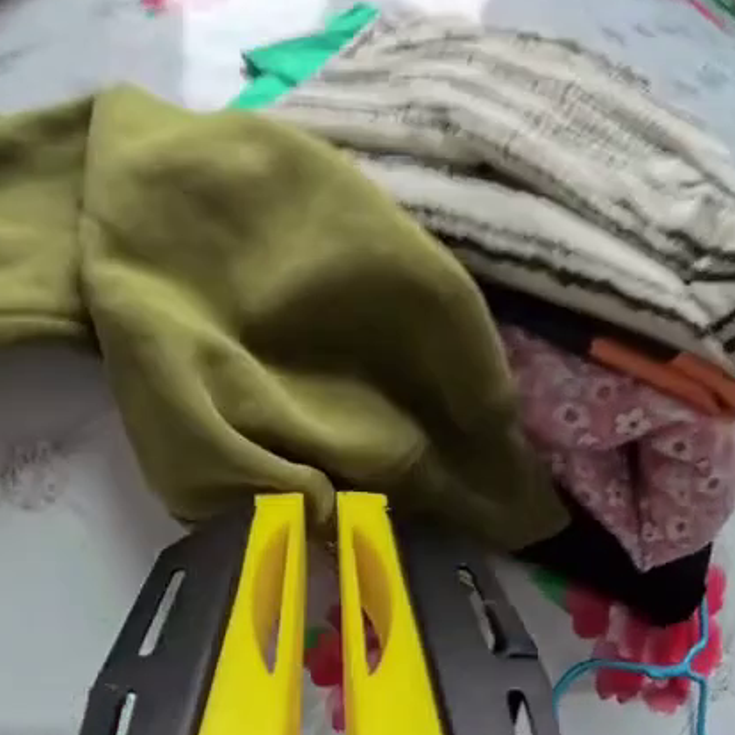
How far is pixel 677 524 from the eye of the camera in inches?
7.72

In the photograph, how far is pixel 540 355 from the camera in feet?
0.654

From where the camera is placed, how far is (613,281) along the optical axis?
0.570 ft

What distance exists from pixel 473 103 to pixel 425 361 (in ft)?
0.378

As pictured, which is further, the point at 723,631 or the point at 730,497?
the point at 723,631

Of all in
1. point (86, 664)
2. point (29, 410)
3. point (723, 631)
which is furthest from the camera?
point (723, 631)

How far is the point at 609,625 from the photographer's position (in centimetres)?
24.1

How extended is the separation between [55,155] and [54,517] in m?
0.215

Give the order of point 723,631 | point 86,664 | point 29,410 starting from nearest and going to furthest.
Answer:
point 86,664 → point 29,410 → point 723,631

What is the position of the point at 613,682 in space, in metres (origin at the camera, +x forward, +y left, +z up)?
(0.225, -0.147, -0.165)

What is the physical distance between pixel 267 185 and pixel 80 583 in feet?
0.624

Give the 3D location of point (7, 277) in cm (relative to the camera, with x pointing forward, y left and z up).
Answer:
(20.1, 16.6, 5.3)

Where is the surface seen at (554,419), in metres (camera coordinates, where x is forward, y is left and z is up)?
(0.198, -0.077, -0.018)

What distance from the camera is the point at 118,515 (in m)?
0.200

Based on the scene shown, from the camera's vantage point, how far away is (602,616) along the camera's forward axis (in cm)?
24.2

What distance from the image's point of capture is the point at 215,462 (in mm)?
166

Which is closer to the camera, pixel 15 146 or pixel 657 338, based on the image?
pixel 657 338

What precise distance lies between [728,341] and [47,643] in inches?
12.15

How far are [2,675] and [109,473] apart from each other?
0.110m

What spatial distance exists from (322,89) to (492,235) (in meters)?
0.130

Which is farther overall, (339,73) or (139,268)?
(339,73)

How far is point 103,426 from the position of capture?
0.706 feet

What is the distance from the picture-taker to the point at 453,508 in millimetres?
200
